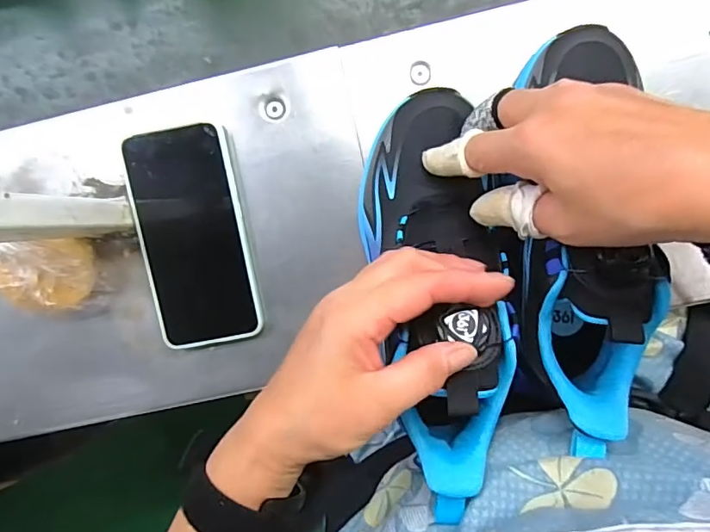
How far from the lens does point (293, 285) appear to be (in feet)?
1.240

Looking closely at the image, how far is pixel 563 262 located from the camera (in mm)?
262

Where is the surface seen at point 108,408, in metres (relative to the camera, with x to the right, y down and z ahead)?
(-0.198, 0.115, 0.396)

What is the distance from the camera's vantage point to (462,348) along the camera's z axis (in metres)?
0.243

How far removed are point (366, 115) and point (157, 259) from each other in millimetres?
189

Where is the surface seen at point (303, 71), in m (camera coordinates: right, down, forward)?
(-0.037, -0.141, 0.359)

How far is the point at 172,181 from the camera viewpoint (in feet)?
1.178

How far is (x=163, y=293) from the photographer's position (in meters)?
0.372

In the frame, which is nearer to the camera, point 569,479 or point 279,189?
point 569,479

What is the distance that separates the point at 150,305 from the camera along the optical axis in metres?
0.374

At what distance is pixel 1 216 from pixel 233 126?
165 millimetres

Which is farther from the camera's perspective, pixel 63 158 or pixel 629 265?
pixel 63 158

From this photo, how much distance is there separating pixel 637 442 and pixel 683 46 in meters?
0.270

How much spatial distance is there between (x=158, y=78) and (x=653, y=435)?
0.414 meters

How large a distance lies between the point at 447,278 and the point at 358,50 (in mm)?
207

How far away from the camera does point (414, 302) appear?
233 mm

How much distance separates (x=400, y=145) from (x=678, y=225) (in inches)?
6.61

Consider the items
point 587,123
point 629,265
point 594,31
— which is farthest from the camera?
point 594,31

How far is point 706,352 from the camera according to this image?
37.9 cm

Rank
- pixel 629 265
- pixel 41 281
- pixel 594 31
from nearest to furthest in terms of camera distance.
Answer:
pixel 629 265, pixel 594 31, pixel 41 281

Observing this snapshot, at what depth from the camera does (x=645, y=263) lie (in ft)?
0.803

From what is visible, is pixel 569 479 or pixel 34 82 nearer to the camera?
pixel 569 479

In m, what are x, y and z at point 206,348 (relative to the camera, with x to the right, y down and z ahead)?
(-0.117, 0.065, 0.389)
